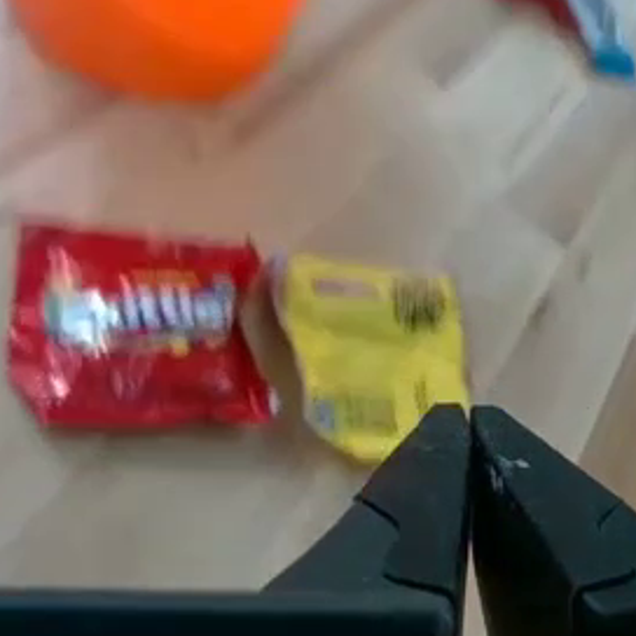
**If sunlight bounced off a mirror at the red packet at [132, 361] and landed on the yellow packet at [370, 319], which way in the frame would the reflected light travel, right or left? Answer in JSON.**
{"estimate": "right"}

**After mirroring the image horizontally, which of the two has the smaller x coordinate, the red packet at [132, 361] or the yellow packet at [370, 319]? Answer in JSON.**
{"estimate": "the yellow packet"}

